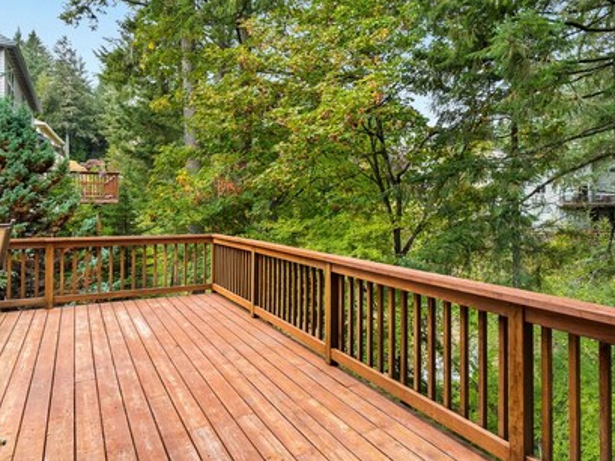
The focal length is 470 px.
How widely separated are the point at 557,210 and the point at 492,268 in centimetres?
175

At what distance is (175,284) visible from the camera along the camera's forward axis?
21.9ft

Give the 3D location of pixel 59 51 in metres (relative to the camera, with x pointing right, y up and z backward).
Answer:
(-18.42, 13.57, -37.27)

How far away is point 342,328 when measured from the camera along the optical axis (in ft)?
11.7

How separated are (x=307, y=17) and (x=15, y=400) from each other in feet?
19.5

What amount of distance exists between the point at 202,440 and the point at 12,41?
1582 centimetres

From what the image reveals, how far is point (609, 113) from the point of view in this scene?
4.27 meters

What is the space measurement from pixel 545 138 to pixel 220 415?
5.81 metres

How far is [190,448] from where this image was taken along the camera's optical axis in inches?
97.4

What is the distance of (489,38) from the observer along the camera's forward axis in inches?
204

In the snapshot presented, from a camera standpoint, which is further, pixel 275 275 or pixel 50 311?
pixel 50 311

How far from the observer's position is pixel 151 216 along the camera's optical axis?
32.6 ft

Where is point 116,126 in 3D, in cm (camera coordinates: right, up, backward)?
(-761, 425, -1990)

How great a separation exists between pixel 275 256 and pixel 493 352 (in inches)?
145

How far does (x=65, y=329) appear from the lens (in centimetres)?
496

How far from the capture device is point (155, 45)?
9907 millimetres

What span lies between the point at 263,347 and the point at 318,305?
61cm

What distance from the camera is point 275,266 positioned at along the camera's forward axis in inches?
188

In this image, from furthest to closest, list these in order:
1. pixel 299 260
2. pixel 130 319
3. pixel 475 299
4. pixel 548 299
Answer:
pixel 130 319 → pixel 299 260 → pixel 475 299 → pixel 548 299

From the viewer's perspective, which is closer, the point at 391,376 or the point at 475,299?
the point at 475,299

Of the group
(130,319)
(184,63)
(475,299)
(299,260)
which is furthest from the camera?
(184,63)

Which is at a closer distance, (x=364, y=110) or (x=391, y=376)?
(x=391, y=376)

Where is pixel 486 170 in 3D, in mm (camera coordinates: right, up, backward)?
(2508, 841, -6209)
